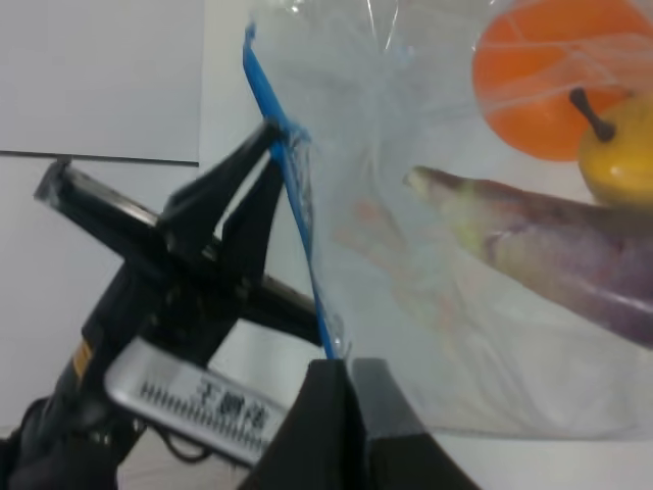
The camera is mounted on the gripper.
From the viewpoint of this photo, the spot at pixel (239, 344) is 78.2 cm away.
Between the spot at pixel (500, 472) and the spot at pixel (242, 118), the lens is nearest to the spot at pixel (500, 472).
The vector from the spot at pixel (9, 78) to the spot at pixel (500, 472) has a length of 71.8 cm.
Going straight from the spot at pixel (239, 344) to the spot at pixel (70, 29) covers 45.2 cm.
